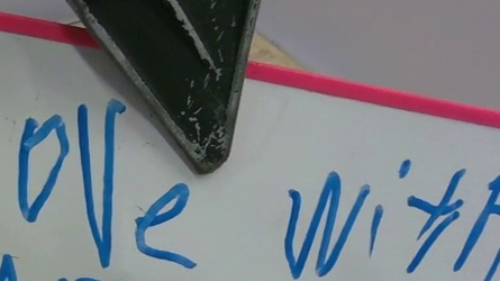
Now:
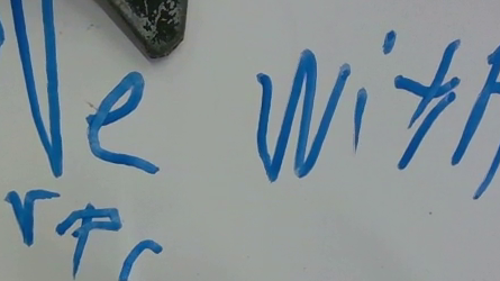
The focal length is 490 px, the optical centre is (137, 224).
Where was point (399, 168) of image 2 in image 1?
[407, 272]
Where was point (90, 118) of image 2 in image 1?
[138, 220]
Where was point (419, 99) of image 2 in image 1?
[428, 216]
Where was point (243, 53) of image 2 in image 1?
[278, 172]
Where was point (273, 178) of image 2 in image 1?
[296, 276]
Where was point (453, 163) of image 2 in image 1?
[454, 270]
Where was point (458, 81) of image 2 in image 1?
[462, 202]
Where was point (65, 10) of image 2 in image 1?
[125, 130]
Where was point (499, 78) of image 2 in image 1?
[497, 201]
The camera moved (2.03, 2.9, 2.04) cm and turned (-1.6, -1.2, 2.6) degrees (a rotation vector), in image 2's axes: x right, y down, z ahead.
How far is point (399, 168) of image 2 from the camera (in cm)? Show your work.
In image 1: (407, 272)
Lens distortion: small
Without the rotation = (407, 272) rotated by (1.6, 1.2, -2.6) degrees = (422, 246)
Parallax in y = 246 - 168 = 78 px
Pixels from centre = 246 - 224 = 22 px
Depth = (focal length * move down - pixels from centre * move ahead) / parallax = (490 * 2.9 - 22 * 2.04) / 78 = (1421 - 44.88) / 78 = 1376.12 / 78 = 17.6 cm
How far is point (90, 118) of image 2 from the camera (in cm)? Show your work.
In image 1: (138, 220)
Lens distortion: small
Without the rotation = (138, 220) rotated by (1.6, 1.2, -2.6) degrees = (148, 206)
Parallax in y = 206 - 118 = 88 px
Pixels from centre = 206 - 224 = -18 px
Depth = (focal length * move down - pixels from centre * move ahead) / parallax = (490 * 2.9 - (-18) * 2.04) / 88 = (1421 - (-36.72)) / 88 = 1457.72 / 88 = 16.6 cm
